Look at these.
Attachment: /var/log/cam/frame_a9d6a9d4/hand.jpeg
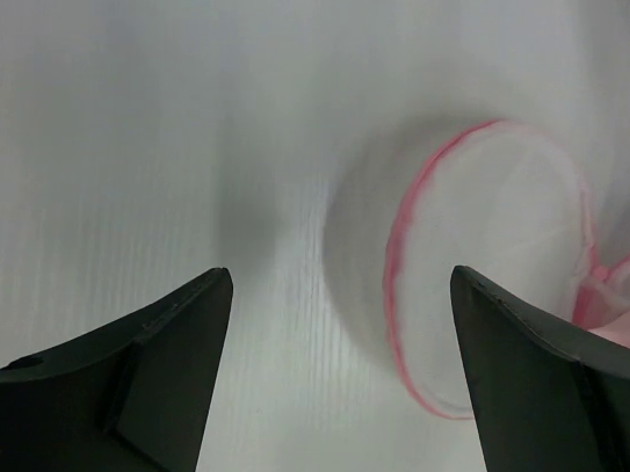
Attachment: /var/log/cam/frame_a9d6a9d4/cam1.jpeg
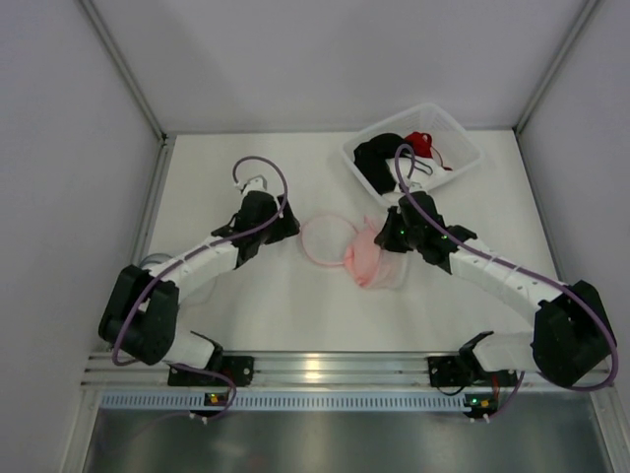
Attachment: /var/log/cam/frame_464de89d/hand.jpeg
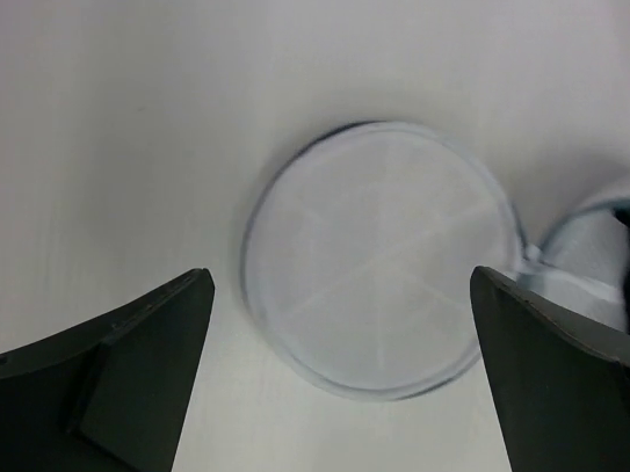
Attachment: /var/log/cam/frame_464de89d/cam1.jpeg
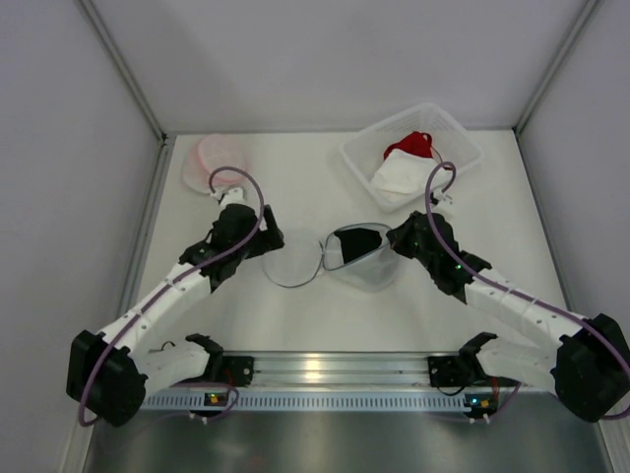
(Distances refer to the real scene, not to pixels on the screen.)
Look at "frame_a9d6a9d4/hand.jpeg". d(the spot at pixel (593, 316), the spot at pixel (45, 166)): 12 inches
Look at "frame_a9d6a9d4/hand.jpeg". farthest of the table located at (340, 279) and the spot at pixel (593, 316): the spot at pixel (593, 316)
